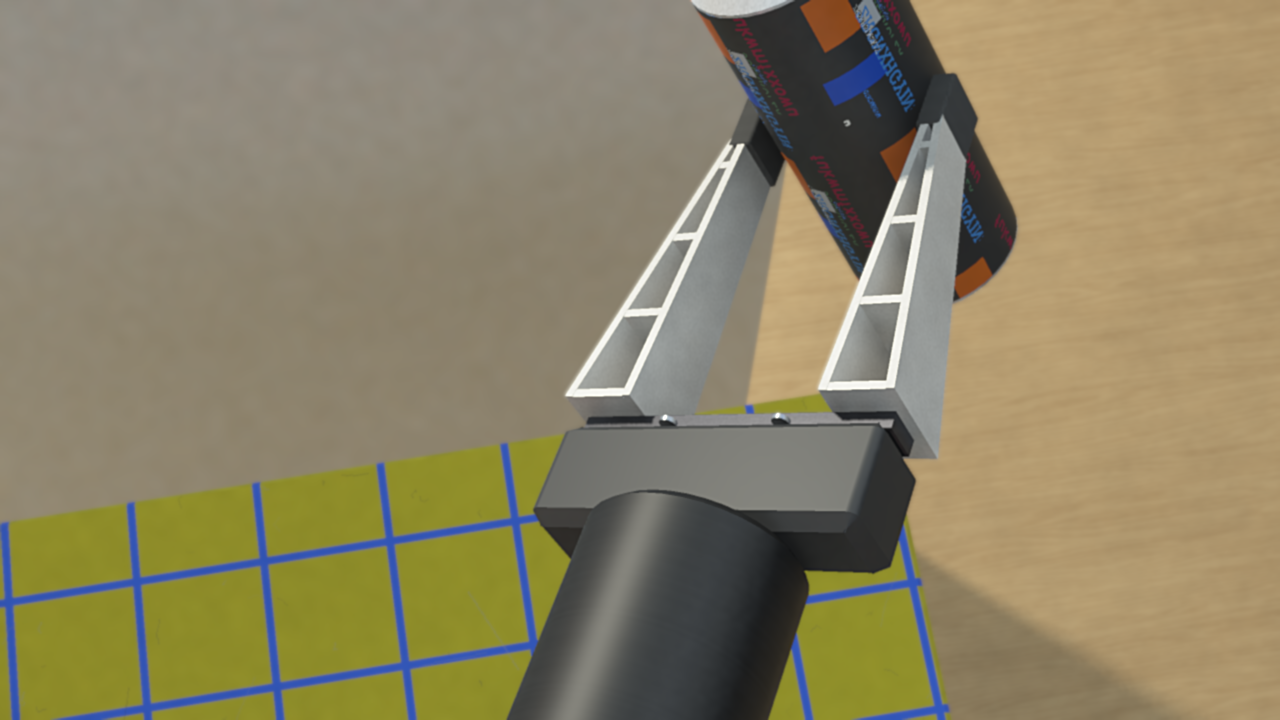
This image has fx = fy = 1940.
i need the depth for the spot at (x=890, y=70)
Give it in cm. Roughly 53.4cm.
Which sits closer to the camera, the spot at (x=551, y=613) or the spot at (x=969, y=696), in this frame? Should be the spot at (x=551, y=613).
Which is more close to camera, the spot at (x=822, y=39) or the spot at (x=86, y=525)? Closer: the spot at (x=822, y=39)
